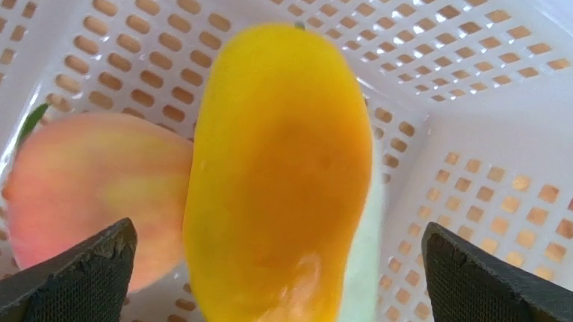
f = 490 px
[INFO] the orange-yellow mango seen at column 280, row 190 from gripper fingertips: 14 mm
